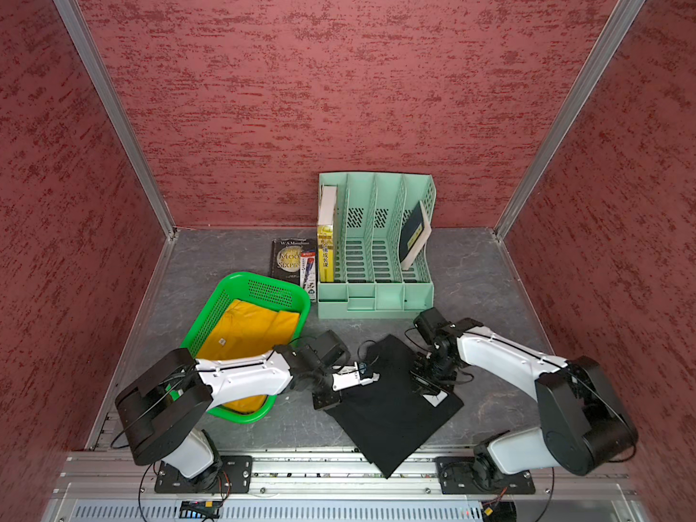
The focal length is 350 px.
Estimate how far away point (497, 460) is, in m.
0.634
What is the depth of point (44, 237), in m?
0.700
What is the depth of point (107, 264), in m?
0.906
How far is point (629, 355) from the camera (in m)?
0.756
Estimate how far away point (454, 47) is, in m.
0.810
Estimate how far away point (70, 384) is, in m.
0.790
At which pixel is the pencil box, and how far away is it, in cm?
(308, 261), 109.4 cm
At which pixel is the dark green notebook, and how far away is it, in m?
(415, 229), 1.028 m
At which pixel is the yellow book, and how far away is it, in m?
(325, 224), 0.867 m
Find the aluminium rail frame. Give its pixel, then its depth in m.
(330, 500), 0.745 m
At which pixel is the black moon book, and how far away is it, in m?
(286, 251), 1.139 m
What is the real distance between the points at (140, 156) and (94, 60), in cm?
26.6
